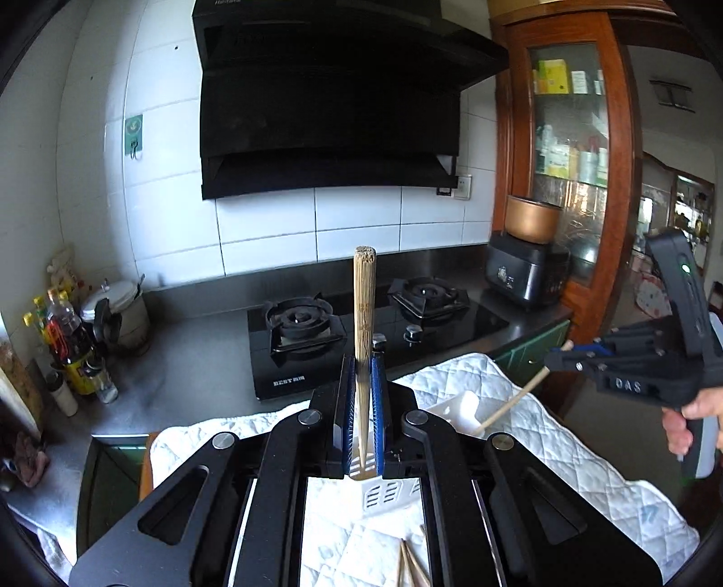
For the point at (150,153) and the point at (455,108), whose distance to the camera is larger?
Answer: point at (455,108)
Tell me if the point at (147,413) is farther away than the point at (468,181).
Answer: Nope
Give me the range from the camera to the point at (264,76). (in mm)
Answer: 571
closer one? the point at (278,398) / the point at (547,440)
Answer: point at (547,440)
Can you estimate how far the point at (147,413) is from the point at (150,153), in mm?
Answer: 745
